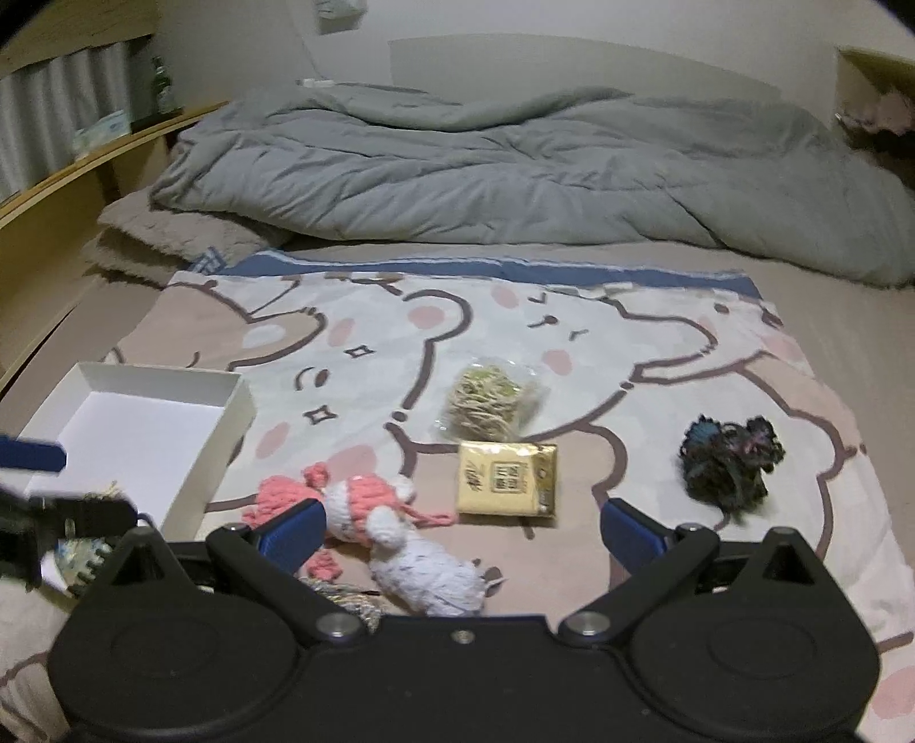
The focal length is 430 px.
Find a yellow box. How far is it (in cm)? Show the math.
Pixel: (500, 478)
Edge pixels: (458, 477), (555, 480)
Apparent size = √((555 - 458)² + (480 - 477)²) = 97 px
True size ≈ 6.9 cm
Depth = focal length × true size / apparent size = 430 × 6.9 / 97 = 30.6 cm
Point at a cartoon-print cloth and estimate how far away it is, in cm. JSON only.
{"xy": [350, 362], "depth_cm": 45.2}
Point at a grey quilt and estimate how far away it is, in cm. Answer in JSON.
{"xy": [589, 166], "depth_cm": 67.3}
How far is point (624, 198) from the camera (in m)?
0.650
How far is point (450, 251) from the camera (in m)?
0.674
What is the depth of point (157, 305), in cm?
53.9
